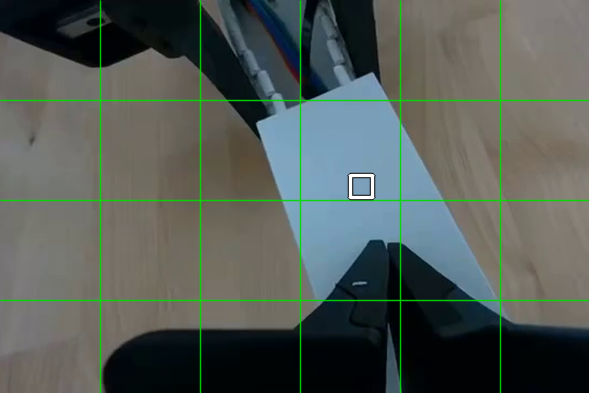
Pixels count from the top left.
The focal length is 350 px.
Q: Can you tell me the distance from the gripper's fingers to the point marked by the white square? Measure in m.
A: 0.023
